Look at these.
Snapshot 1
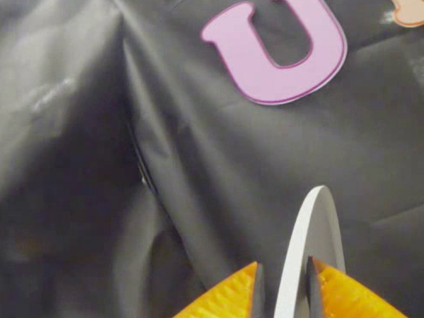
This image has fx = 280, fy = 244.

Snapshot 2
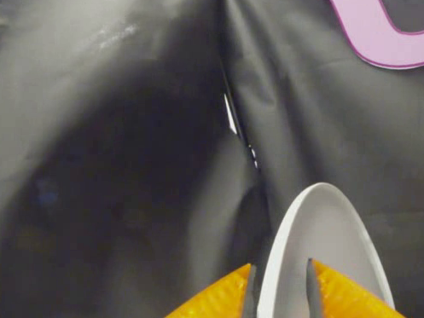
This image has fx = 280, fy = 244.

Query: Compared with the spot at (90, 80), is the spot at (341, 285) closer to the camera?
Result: Yes
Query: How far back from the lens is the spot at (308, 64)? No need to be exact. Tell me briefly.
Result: About 21in from the camera.
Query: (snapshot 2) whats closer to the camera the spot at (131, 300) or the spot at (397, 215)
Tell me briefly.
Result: That's the spot at (131, 300).
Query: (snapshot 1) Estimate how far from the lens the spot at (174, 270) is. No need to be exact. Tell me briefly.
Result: Estimated at 19in.
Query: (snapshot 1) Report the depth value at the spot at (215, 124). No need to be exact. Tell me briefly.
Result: Roughly 25in from the viewpoint.
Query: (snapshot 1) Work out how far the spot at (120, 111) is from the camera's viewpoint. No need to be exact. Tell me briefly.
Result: I'd say 24in.
